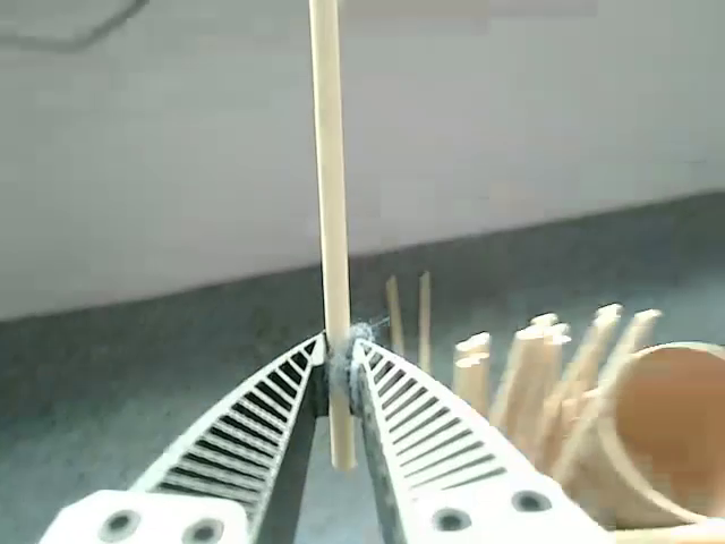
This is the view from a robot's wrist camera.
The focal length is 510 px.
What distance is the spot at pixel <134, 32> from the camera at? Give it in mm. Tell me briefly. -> Looks like 290 millimeters.
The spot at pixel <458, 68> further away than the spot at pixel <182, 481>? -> yes
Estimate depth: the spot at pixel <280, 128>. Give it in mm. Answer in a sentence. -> It's about 364 millimeters away.
